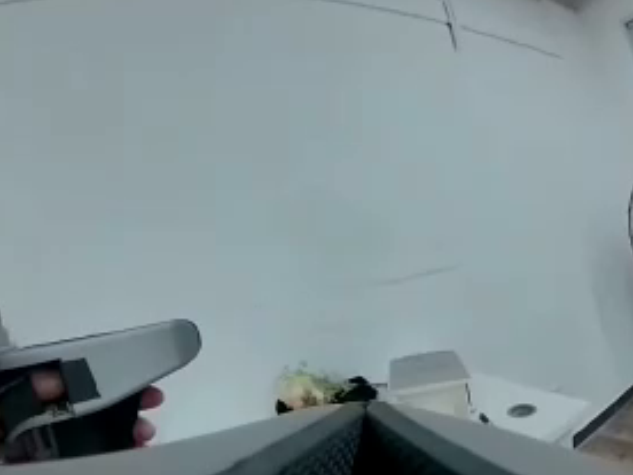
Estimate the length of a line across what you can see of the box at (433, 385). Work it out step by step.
True size ≈ 19.6 cm
Opposite edges: (388, 385), (469, 385)
Size in the image = 469 − 388 = 81 px
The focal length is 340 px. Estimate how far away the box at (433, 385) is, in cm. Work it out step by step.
Distance from the camera = focal length × true size / size in the image = 340 × 19.6 / 81 = 82.3 cm
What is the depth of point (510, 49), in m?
1.636
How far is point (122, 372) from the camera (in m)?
0.133
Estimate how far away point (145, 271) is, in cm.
85.1
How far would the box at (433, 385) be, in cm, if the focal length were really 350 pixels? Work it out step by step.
Distance from the camera = focal length × true size / size in the image = 350 × 19.6 / 81 = 84.7 cm
